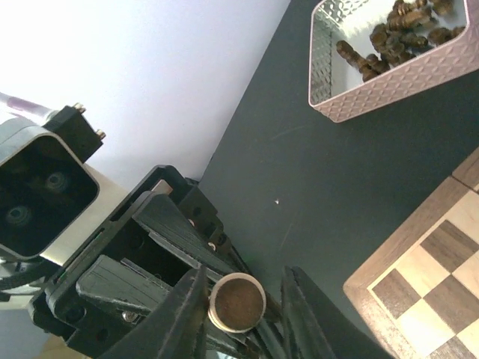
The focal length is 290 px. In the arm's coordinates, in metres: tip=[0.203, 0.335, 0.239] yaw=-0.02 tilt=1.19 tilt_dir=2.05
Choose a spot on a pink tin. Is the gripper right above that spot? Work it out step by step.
Pink tin: pixel (389, 86)
Where the gripper would land: (244, 282)
Offset right in the image ≈ 0.003 m
Offset up in the image ≈ 0.219 m
Image right, in the arm's axes = (cos(yaw), sin(yaw)) = (cos(-0.02), sin(-0.02)) = (1.000, -0.020)
Image up, in the arm's axes = (-sin(yaw), cos(yaw)) = (0.020, 1.000)
Move = offset right × image right + offset up × image up = 0.003 × (1.000, -0.020) + 0.219 × (0.020, 1.000) = (0.007, 0.219) m
Target = tip + move = (0.203, 0.335) + (0.007, 0.219) = (0.210, 0.554) m
Distance to move = √(0.007² + 0.219²) = 0.219 m
Lined up (within 0.02 m)? 0.219 ≥ 0.02, so no
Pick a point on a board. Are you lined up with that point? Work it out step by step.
Board: pixel (430, 292)
Where the gripper would land: (244, 282)
Offset right in the image ≈ -0.019 m (as if seen from straight overhead; perspective puts the point's pixel right of the landing spot)
Offset up in the image ≈ 0.017 m (as if seen from straight overhead; perspective puts the point's pixel below the landing spot)
Image right, in the arm's axes = (cos(yaw), sin(yaw)) = (cos(-0.02), sin(-0.02)) = (1.000, -0.020)
Image up, in the arm's axes = (-sin(yaw), cos(yaw)) = (0.020, 1.000)
Move = offset right × image right + offset up × image up = -0.019 × (1.000, -0.020) + 0.017 × (0.020, 1.000) = (-0.019, 0.017) m
Target = tip + move = (0.203, 0.335) + (-0.019, 0.017) = (0.184, 0.352) m
Distance to move = √((-0.019)² + 0.017²) = 0.025 m
Lined up (within 0.02 m)? 0.025 ≥ 0.02, so no
